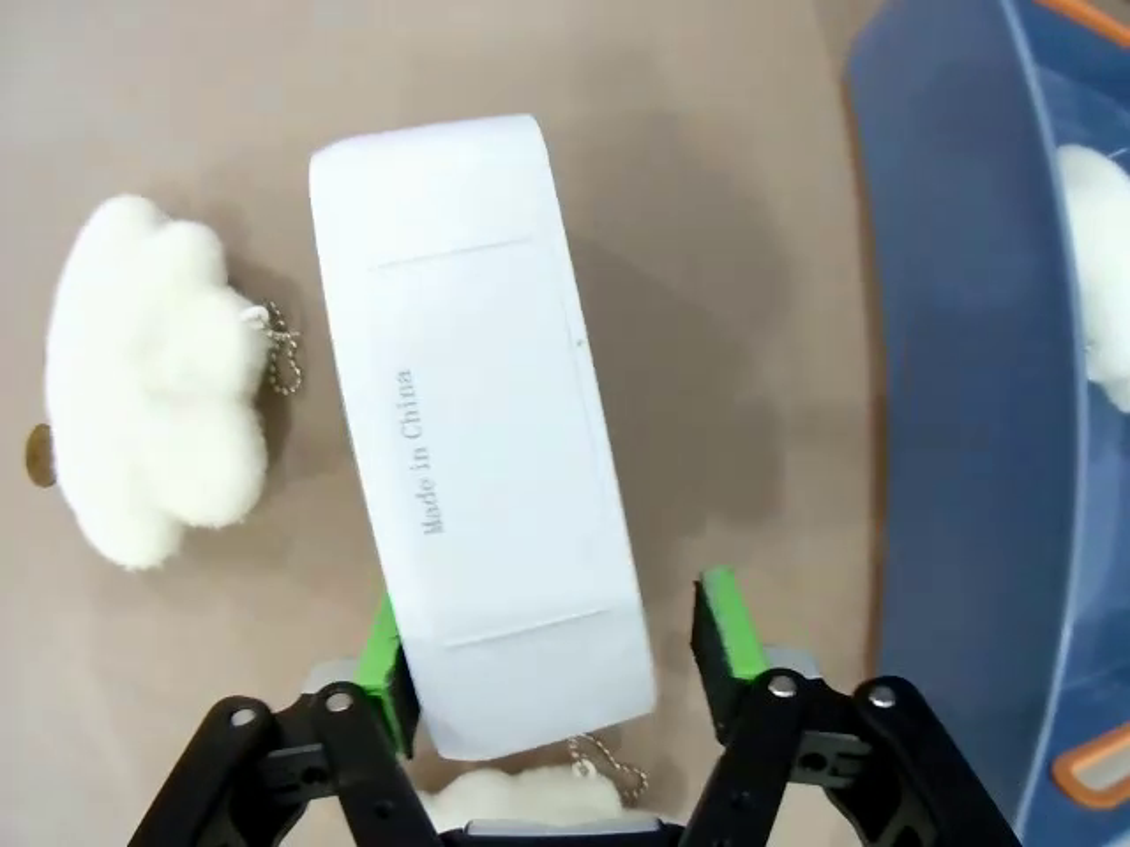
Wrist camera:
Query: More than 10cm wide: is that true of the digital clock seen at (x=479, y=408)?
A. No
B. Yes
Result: A
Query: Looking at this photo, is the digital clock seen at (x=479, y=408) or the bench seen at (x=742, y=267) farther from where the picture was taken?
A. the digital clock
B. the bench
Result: B
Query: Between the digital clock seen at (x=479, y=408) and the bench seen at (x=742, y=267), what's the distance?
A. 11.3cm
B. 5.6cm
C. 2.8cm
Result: A
